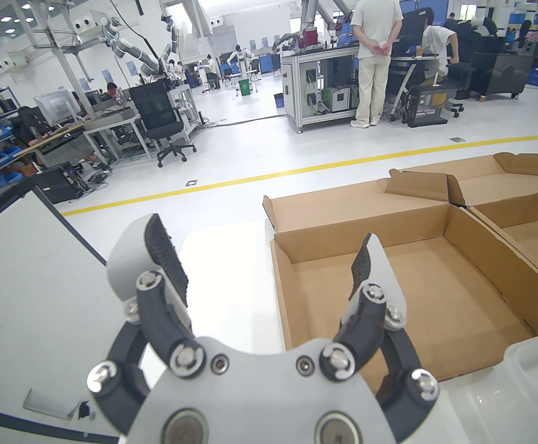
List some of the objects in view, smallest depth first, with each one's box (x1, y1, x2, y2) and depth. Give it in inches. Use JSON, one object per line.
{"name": "open cardboard box", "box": [264, 170, 538, 380], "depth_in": 10.4}
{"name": "computer monitor", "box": [398, 8, 434, 46], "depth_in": 85.4}
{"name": "black computer tower", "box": [403, 85, 456, 127], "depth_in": 95.4}
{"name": "black office chair", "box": [440, 63, 472, 118], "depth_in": 101.2}
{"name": "black computer tower", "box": [31, 166, 83, 204], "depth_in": 102.7}
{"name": "black office chair", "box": [130, 81, 197, 167], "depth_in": 107.4}
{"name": "computer monitor", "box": [34, 89, 81, 126], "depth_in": 113.3}
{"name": "computer monitor", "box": [85, 91, 100, 106], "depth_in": 136.3}
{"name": "white metal workbench", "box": [168, 84, 200, 144], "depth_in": 138.3}
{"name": "blue trash bin", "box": [274, 93, 285, 108], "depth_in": 160.5}
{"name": "green trash bin", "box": [238, 79, 251, 96], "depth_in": 215.0}
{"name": "black office chair", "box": [251, 59, 260, 80], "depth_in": 224.0}

